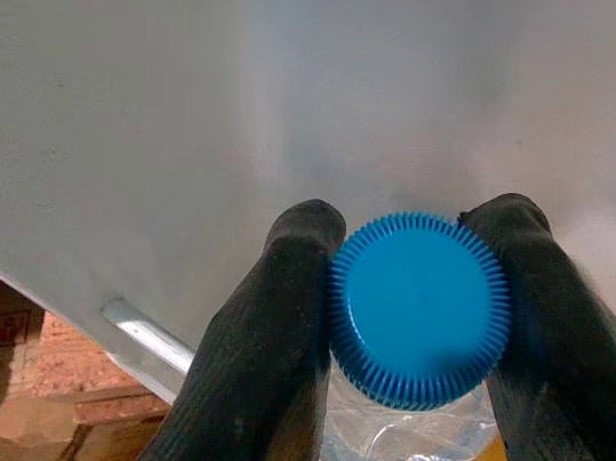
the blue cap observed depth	0.068 m
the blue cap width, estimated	0.027 m
